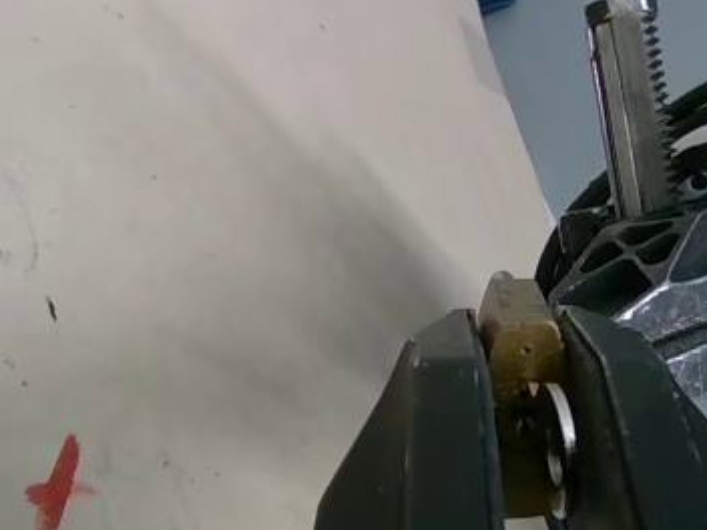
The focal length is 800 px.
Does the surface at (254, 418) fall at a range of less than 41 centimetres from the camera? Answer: Yes.
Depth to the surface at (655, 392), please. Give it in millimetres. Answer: Close to 72 millimetres.
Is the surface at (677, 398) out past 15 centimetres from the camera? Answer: No.
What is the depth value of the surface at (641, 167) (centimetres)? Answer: I'd say 17.0 centimetres.
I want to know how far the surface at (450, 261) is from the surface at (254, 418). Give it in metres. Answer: 0.195 metres or so.
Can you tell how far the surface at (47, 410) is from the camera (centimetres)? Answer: Roughly 12.9 centimetres from the viewpoint.
